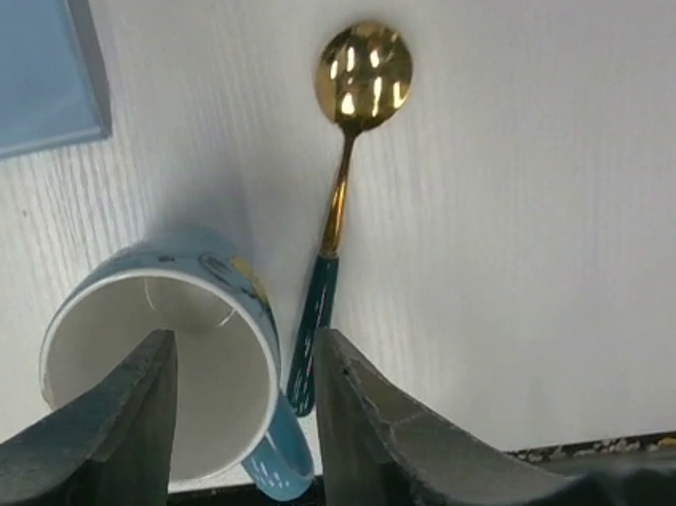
Prompt: Tell me the distance from the viewpoint to point (283, 225).
[a] 620 millimeters
[b] 165 millimeters
[c] 320 millimeters
[d] 1203 millimeters
Response: [c]

Prompt: distance from camera to point (395, 85)?
[a] 293 millimeters
[b] 594 millimeters
[c] 71 millimeters
[d] 144 millimeters
Response: [a]

Prompt: How much distance separates the camera from point (274, 278)?
[a] 189 millimeters
[b] 327 millimeters
Response: [b]

Prompt: What's the depth of point (197, 193) in this frame?
[a] 312 millimeters
[b] 498 millimeters
[c] 196 millimeters
Response: [a]

Prompt: Please report the distance between the lens and point (470, 181).
[a] 93 millimeters
[b] 172 millimeters
[c] 321 millimeters
Response: [c]

Prompt: What is the direct line distance between point (274, 278) and point (283, 225)?
[a] 26 millimeters
[b] 41 millimeters
[c] 63 millimeters
Response: [a]

Prompt: Compute the depth of point (582, 307) in camera coordinates.
[a] 343 millimeters
[b] 162 millimeters
Response: [a]

Prompt: From where this photo was taken, how far away is point (208, 363)?
[a] 201 millimeters
[b] 304 millimeters
Response: [b]

